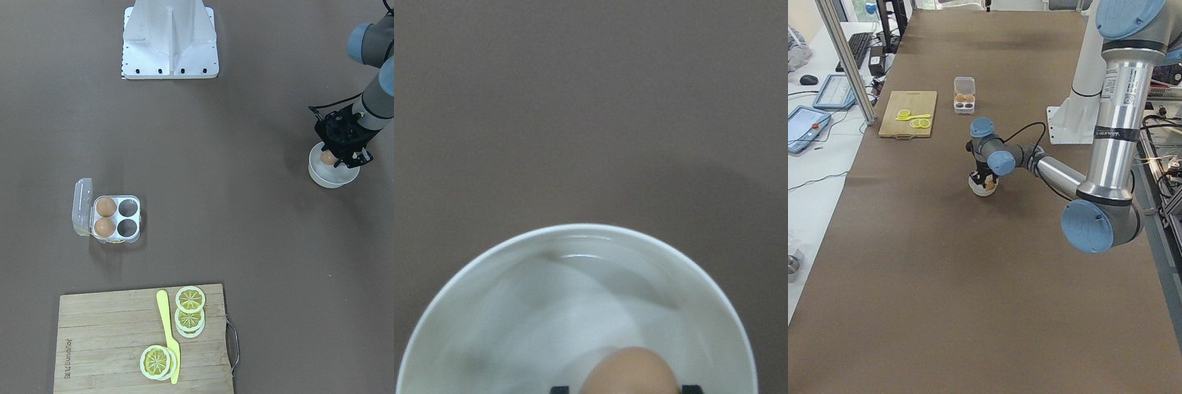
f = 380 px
Q1. Give me the range from the camera to the egg @ (631, 370).
A1. Approximately 15.5 cm.

Q2. distance camera the surface at (688, 190)
A2. Approximately 18.0 cm.

Q3. So how far away from us is the surface at (658, 83) in this picture?
A3. Approximately 18.0 cm.

Q4. What distance separates the surface at (541, 293) from the camera?
A4. Approximately 17.3 cm.

Q5. How far away from the viewer does the surface at (467, 86) sit?
A5. Approximately 17.4 cm.

Q6. So how far away from us is the surface at (443, 18) in this picture?
A6. Approximately 17.3 cm.

Q7. I'd like the distance from the camera to the surface at (546, 63).
A7. Approximately 17.6 cm.

Q8. For this image, determine the depth of the surface at (430, 42).
A8. Approximately 17.3 cm.

